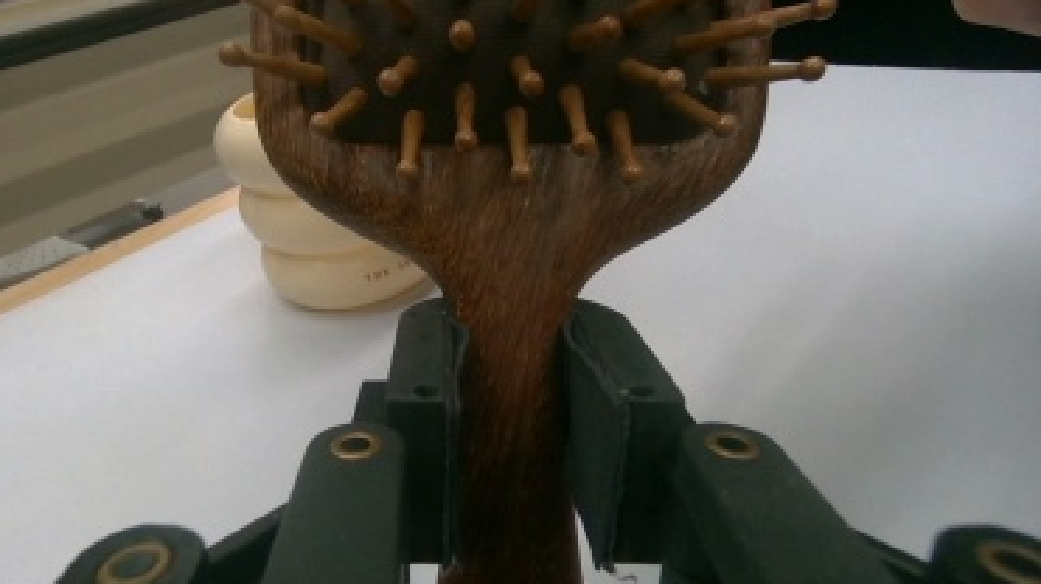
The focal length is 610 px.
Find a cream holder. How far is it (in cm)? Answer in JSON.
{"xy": [332, 270], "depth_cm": 29.4}
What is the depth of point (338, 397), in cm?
26.1
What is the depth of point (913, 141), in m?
0.36
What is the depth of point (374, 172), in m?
0.08
